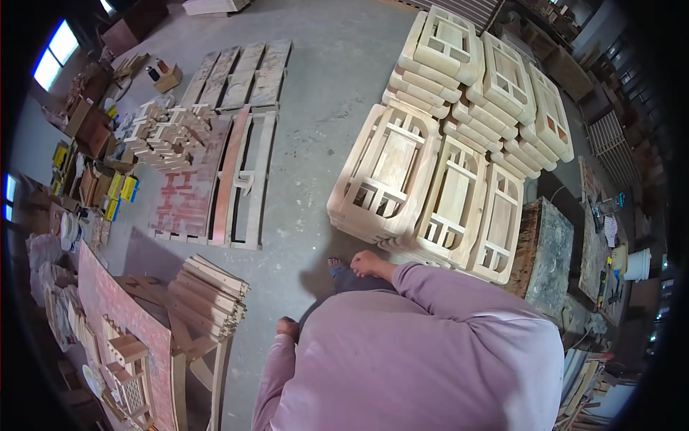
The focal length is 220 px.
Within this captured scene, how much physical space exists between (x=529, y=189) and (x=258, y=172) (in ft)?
7.566

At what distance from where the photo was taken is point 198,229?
116.4 centimetres

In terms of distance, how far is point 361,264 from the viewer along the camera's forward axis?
0.591 meters

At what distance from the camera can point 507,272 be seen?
0.754 m

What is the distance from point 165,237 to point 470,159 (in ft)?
6.289

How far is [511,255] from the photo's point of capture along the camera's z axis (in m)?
0.772

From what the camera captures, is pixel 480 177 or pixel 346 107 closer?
pixel 480 177

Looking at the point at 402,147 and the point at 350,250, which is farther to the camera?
the point at 350,250

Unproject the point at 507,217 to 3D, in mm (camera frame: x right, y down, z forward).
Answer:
(776, 34, 841)

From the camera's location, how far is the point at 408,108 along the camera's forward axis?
0.840 metres

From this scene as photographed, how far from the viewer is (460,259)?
2.519 ft

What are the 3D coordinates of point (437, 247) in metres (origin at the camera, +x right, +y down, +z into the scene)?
(0.359, 0.142, 0.786)

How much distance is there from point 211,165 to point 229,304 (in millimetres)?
889

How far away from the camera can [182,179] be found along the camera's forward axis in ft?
4.022

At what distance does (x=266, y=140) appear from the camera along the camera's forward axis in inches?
52.88

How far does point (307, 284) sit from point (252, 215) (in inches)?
20.63

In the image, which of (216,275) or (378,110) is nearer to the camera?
(378,110)

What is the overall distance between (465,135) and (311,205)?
3.207ft

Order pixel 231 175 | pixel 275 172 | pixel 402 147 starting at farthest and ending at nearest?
pixel 275 172
pixel 231 175
pixel 402 147

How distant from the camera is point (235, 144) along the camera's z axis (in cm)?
130.0

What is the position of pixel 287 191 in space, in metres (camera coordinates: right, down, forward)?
(-0.360, -0.121, 1.377)

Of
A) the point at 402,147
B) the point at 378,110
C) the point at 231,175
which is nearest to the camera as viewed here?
the point at 402,147

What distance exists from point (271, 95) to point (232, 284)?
1308 mm
